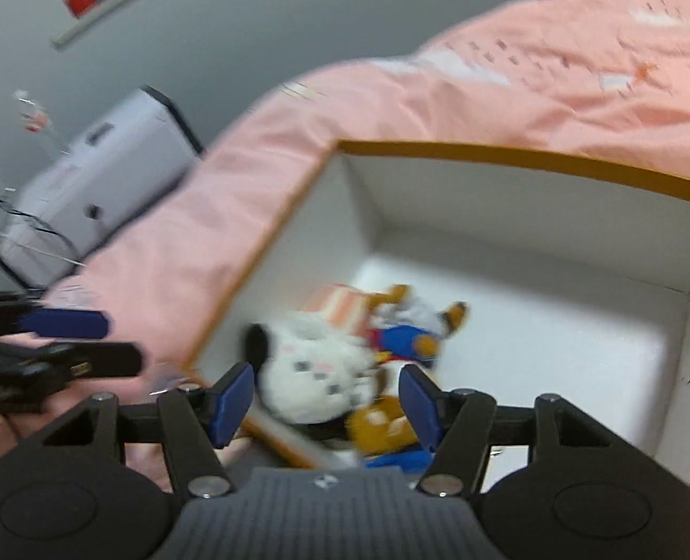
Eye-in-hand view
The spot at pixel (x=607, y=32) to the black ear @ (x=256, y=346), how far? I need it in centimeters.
71.3 cm
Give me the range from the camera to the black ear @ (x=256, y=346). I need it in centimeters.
27.7 cm
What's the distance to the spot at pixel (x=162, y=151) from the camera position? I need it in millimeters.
689 mm
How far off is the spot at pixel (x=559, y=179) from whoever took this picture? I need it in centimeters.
22.0 cm
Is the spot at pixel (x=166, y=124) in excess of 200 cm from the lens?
no
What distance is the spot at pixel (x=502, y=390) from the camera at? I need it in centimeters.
26.1 cm
